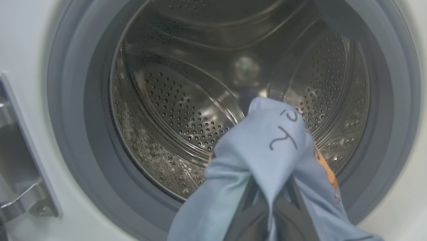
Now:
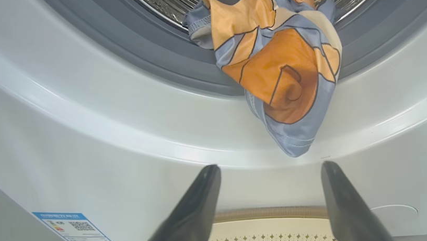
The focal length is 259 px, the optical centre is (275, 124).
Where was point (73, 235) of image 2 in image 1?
out of view
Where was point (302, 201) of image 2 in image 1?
out of view
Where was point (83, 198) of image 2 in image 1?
out of view
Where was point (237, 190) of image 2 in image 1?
out of view
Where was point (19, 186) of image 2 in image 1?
out of view
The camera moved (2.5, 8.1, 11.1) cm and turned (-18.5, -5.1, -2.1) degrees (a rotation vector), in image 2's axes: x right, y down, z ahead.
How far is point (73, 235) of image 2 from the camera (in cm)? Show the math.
Same point in image 1: out of view, so can't triangulate
Estimated depth ≈ 35.0 cm
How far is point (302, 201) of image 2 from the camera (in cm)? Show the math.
Same point in image 1: out of view, so can't triangulate
Estimated depth ≈ 30.7 cm
